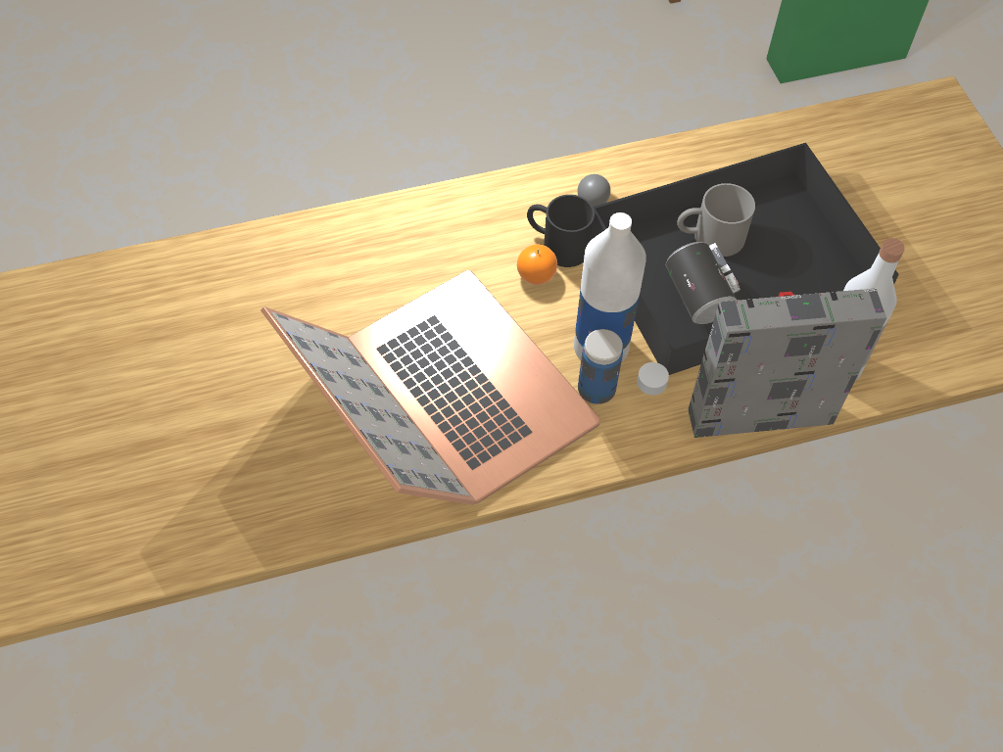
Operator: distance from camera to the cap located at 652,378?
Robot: 186 centimetres
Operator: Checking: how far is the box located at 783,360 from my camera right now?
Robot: 167 centimetres
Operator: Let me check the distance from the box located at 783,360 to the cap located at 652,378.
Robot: 25 centimetres
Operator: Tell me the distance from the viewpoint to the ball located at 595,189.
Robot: 202 centimetres
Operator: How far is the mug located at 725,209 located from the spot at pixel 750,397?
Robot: 43 centimetres
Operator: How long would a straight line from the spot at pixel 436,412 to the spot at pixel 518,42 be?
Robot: 169 centimetres
